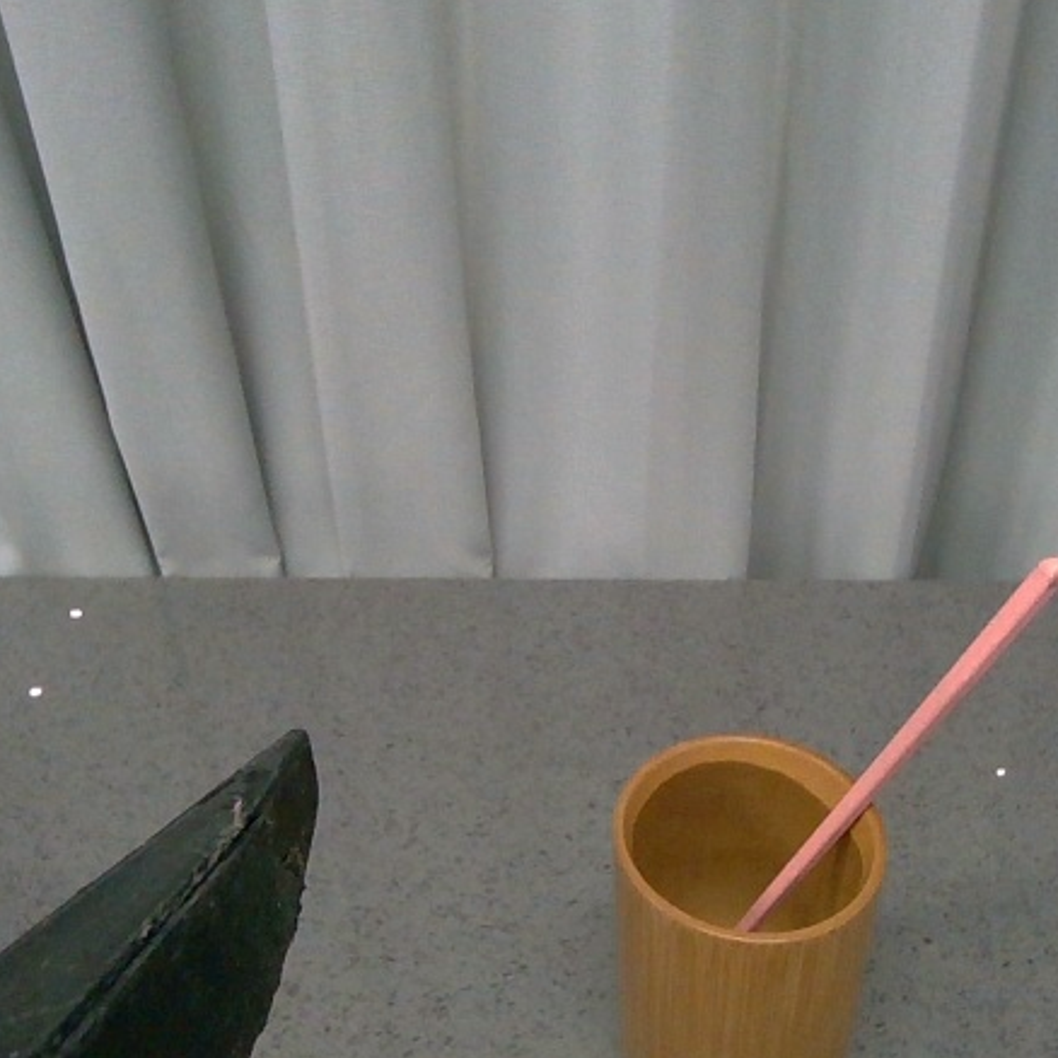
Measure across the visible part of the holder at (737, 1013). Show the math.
Actual size ~ 7.1 cm
Edges: (619, 922), (873, 922)
Size in pixels = 873 - 619 = 254 px
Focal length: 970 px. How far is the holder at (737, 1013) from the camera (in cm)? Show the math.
Distance = focal length * actual size / size in pixels = 970 * 7.1 / 254 = 27.1 cm
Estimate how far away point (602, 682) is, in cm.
54.6
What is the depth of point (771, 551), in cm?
67.3
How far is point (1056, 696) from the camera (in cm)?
53.7
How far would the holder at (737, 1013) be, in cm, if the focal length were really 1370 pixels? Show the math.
Distance = focal length * actual size / size in pixels = 1370 * 7.1 / 254 = 38.3 cm
